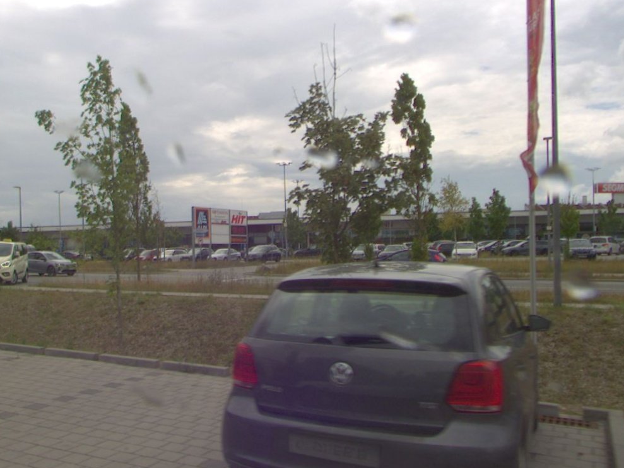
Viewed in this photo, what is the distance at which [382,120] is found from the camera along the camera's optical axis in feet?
39.8

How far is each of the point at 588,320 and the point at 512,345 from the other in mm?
11030

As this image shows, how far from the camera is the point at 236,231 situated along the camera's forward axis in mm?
52511

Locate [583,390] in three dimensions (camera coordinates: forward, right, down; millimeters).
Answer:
(11988, 4815, 2718)

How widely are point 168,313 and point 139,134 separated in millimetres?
10199

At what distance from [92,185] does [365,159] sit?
19.2ft

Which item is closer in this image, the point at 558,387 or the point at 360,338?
the point at 360,338

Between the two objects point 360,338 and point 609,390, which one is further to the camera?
point 609,390

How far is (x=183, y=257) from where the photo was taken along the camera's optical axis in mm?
57103

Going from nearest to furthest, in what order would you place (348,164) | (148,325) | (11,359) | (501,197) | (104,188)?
(11,359), (348,164), (104,188), (148,325), (501,197)

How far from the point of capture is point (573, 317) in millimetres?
13819

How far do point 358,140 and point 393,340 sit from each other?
9.08m

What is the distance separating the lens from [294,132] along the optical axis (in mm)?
11974

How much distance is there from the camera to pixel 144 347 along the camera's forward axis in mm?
15193

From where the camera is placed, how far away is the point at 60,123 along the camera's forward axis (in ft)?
43.2

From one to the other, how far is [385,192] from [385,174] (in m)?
0.47

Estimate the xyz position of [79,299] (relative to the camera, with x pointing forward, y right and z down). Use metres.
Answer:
(18.12, -7.13, 1.94)

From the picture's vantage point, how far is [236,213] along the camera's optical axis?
52646 mm

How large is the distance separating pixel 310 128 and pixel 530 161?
389 cm

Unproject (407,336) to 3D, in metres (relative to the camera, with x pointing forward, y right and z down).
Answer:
(3.48, 0.50, 0.54)

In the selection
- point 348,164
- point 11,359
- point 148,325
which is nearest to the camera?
point 11,359

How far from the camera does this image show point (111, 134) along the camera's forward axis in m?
13.7

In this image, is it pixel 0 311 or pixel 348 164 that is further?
pixel 0 311
